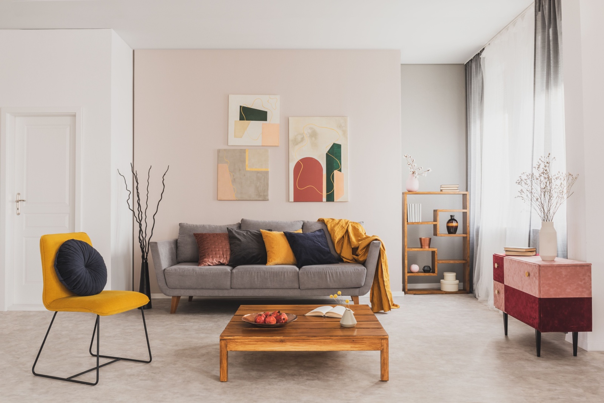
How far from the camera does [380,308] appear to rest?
436cm

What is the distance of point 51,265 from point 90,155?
7.38 ft

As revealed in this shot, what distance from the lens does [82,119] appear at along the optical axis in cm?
463

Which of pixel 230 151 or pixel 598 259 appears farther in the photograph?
pixel 230 151

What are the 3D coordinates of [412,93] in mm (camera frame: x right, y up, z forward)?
(1469, 1439, 5719)

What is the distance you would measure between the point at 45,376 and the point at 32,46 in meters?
3.64

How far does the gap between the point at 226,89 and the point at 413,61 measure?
2484 mm

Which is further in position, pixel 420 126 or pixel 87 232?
pixel 420 126

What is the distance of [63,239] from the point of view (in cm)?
284

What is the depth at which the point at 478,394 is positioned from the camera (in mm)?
2363

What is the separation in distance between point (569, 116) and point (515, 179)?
3.53ft

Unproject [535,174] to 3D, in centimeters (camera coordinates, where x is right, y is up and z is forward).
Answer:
(218, 25, 399)

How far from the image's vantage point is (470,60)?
5543 millimetres

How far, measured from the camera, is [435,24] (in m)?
4.59

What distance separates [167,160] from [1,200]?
1.76 m

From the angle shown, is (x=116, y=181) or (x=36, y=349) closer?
(x=36, y=349)

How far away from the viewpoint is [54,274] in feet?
8.82

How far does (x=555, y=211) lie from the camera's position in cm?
313

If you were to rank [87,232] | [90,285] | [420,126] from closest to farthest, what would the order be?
[90,285]
[87,232]
[420,126]

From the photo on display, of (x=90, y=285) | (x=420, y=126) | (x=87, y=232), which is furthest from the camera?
(x=420, y=126)

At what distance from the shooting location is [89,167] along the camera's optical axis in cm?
462

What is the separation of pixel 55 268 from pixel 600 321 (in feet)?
12.2

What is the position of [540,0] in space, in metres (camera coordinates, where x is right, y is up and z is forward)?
(2.18, 1.85, 3.93)
